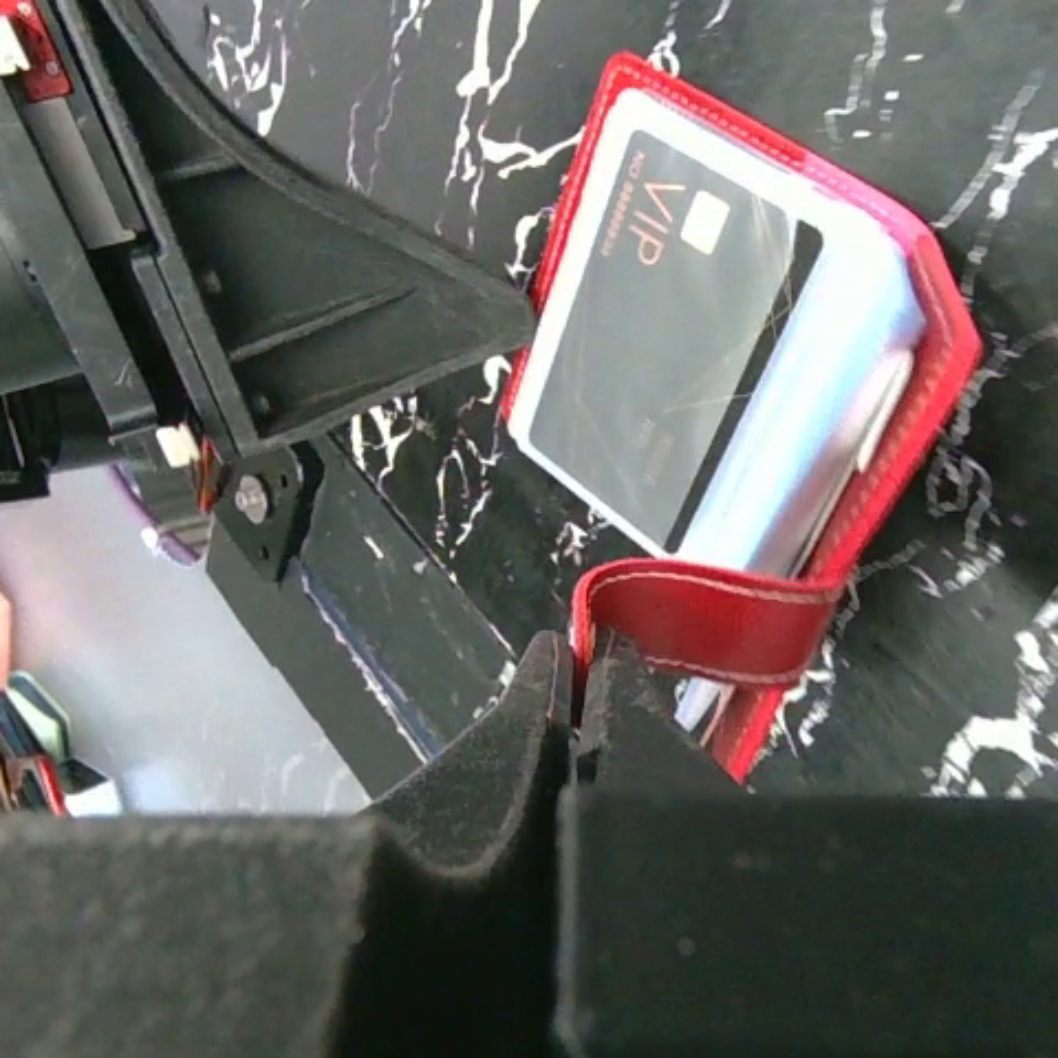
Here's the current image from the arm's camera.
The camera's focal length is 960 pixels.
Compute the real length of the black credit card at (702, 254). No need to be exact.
The estimated length of the black credit card at (702, 254) is 3 inches.
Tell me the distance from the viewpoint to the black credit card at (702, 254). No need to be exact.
The distance between the lens and the black credit card at (702, 254) is 8 inches.
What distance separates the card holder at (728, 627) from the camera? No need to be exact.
Looking through the camera, the card holder at (728, 627) is about 6 inches away.
